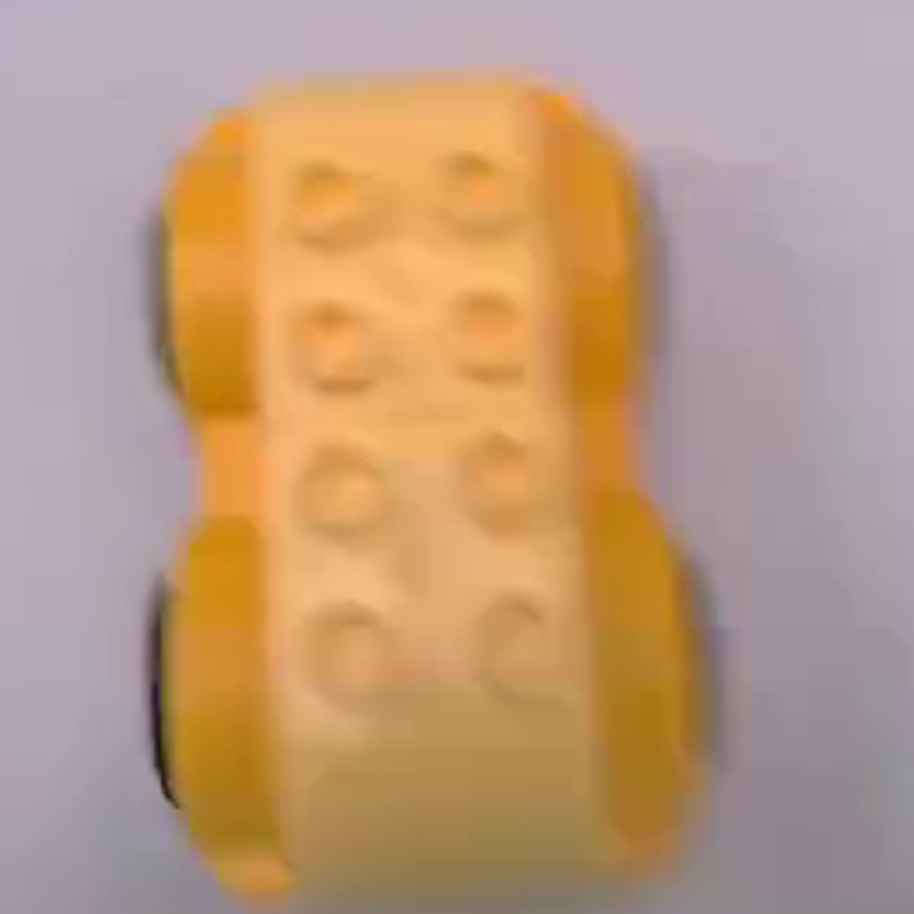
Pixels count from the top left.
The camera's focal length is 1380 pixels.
The physical width of the yellow car @ column 442, row 506 comes out to 51mm.
The maximum extent of the yellow car @ column 442, row 506 is roughly 88mm.
